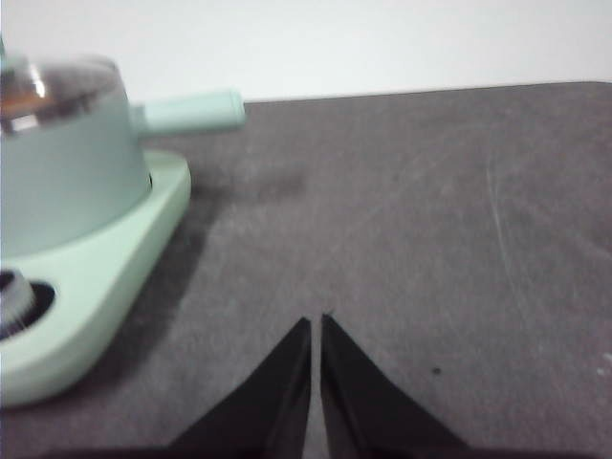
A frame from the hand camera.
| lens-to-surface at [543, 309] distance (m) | 0.29 |
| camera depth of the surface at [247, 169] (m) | 0.49 |
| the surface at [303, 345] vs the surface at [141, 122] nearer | surface at [303, 345] |
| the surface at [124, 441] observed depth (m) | 0.23 |
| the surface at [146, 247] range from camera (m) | 0.29 |
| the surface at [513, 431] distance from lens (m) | 0.22 |
